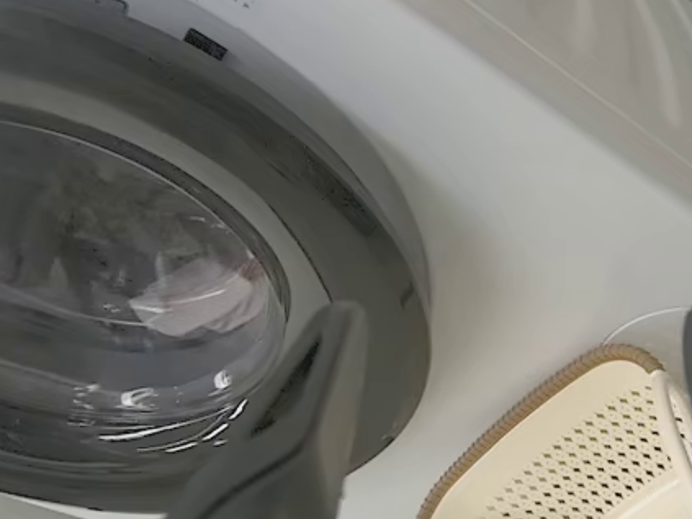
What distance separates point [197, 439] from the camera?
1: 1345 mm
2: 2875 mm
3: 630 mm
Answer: 3: 630 mm
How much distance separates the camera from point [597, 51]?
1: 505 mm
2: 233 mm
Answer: 1: 505 mm
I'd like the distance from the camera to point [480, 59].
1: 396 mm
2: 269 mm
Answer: 1: 396 mm
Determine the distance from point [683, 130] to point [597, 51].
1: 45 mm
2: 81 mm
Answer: 2: 81 mm
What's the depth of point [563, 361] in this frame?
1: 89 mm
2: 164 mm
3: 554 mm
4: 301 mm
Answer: 3: 554 mm
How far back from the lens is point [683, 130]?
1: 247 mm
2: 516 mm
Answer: 2: 516 mm
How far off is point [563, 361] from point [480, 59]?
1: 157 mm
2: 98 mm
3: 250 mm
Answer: 3: 250 mm
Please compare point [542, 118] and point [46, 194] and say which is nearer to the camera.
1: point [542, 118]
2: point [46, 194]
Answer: 1: point [542, 118]
